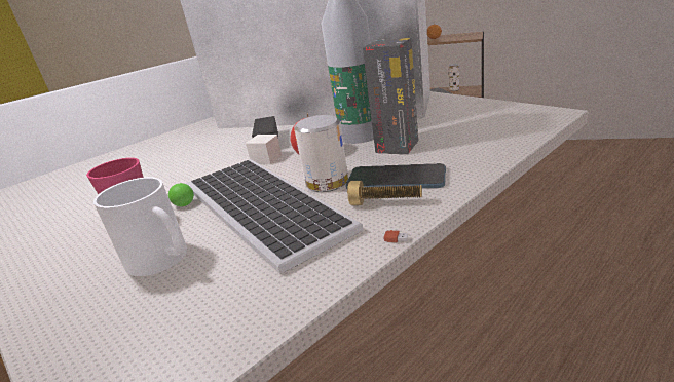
What's the distance between the phone at <401, 176> and pixel <139, 249>?
[A] 396 millimeters
[B] 206 millimeters
Answer: [A]
The block at <264, 149> and the phone at <401, 176>: which of them is farther from the lens?
[A] the phone
[B] the block
Answer: [B]
How far away does the box at <391, 94> sit from the point where this was shot?
[A] 776 millimeters
[B] 549 millimeters
Answer: [A]
Let me know the depth of the ball at <181, 194>.
[A] 1534 millimeters
[B] 3165 millimeters
[C] 360 millimeters
[D] 744 millimeters
Answer: [D]
I want to know how far pixel <405, 113> is from the camera.
[A] 443 millimeters
[B] 786 millimeters
Answer: [B]
Estimate, in the real 3D scene, the distance from the ball at <181, 194> to the block at <264, 149>.
[A] 129 millimeters
[B] 185 millimeters
Answer: [B]
I need to know which is nearer the camera, pixel <376, 35> or pixel <226, 118>.
[A] pixel <226, 118>
[B] pixel <376, 35>
Answer: [B]
What distance is there between pixel <405, 113> and the box at <391, 94>?
[A] 68 millimeters
[B] 41 millimeters
Answer: [B]
